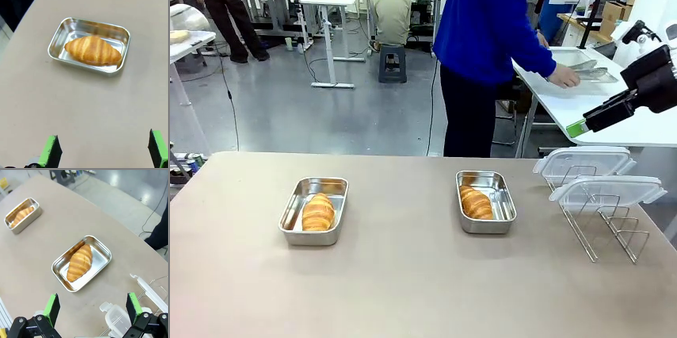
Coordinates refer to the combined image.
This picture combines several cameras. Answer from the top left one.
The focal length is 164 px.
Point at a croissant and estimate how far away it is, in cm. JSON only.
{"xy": [92, 50], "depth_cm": 39.1}
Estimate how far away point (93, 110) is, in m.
0.39
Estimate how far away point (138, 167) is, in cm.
34.8
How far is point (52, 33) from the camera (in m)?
0.46
